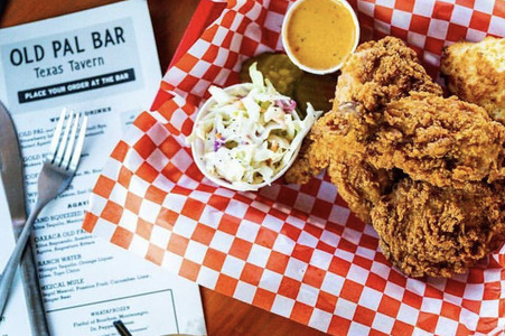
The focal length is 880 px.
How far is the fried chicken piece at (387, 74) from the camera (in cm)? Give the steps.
Edges: (331, 109), (439, 85)
Actual span ≈ 8.1 cm
Span in the image = √((439 - 331)² + (109 - 85)²) = 111 px
Distance = focal length · actual span / span in the image = 880 · 8.1 / 111 = 64.2 cm
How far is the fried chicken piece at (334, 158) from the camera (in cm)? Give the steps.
Edges: (348, 104), (304, 184)
Actual span ≈ 6.8 cm
Span in the image = √((348 - 304)² + (184 - 104)²) = 91 px
Distance = focal length · actual span / span in the image = 880 · 6.8 / 91 = 65.8 cm
